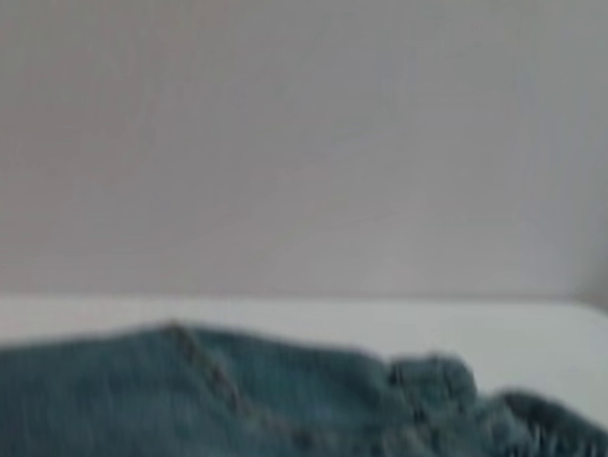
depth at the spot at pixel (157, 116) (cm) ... 41.5
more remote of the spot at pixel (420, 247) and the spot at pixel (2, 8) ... spot at pixel (420, 247)
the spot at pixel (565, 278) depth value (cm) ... 69.1
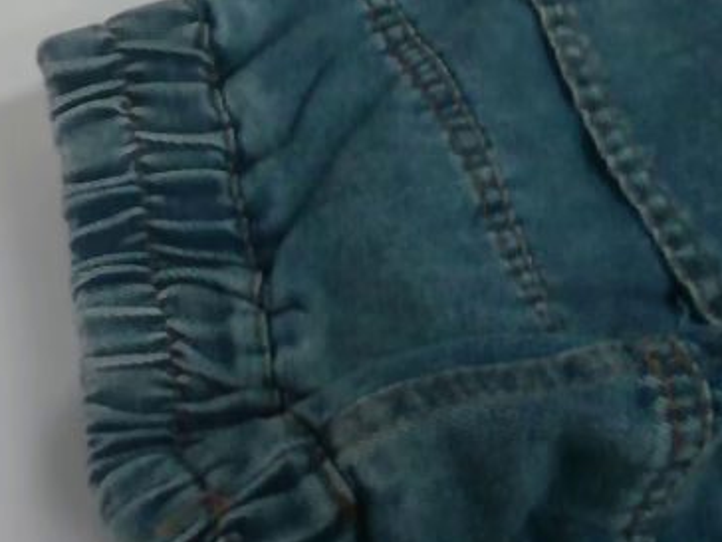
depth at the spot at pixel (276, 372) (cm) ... 26.1
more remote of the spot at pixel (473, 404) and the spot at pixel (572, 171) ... spot at pixel (572, 171)
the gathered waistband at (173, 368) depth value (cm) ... 26.1
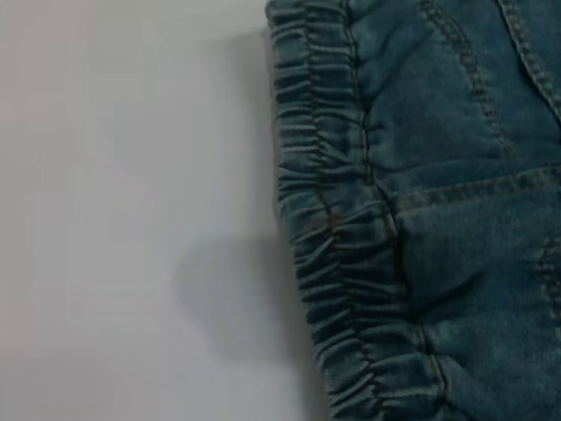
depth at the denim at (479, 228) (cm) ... 23.7
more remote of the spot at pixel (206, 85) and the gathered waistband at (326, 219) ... spot at pixel (206, 85)
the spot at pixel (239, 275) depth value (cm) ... 24.6
